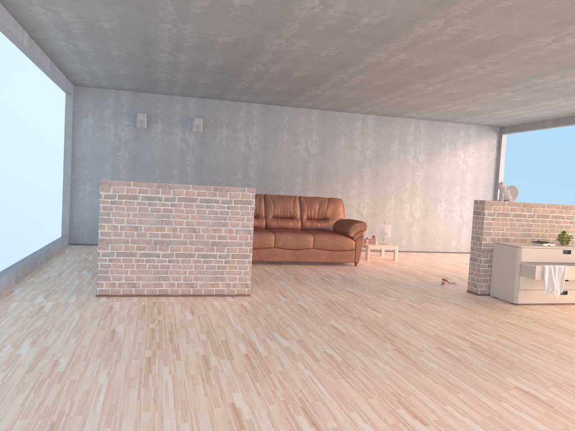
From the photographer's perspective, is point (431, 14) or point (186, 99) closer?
point (431, 14)

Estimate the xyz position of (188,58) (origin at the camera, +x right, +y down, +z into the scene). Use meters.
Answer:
(-1.11, -1.77, 5.58)

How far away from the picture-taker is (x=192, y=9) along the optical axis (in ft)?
13.2

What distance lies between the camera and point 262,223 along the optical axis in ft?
24.3

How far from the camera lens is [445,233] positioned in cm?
950

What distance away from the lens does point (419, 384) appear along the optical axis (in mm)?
2832

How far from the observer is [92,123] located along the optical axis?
7.79 metres

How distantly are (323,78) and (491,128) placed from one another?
4.84m

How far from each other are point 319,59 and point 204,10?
5.46ft

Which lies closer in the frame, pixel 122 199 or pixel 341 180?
pixel 122 199

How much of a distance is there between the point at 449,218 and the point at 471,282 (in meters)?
4.05

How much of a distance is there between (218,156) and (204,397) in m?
6.17

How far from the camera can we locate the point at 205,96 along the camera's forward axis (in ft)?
26.1

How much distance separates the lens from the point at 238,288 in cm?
483

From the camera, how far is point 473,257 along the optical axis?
5626 mm

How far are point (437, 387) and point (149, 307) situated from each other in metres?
2.48

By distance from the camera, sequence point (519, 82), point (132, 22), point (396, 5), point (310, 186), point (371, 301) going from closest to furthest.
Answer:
point (396, 5), point (132, 22), point (371, 301), point (519, 82), point (310, 186)

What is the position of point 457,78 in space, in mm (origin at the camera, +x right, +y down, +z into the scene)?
(2010, -1613, 5873)

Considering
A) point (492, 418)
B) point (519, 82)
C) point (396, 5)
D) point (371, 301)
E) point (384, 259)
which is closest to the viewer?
point (492, 418)

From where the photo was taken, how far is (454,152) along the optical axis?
30.9 ft

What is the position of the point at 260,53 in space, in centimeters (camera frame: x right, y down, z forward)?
(-29, -170, 523)

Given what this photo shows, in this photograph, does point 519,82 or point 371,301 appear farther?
point 519,82

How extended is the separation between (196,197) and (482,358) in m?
2.77
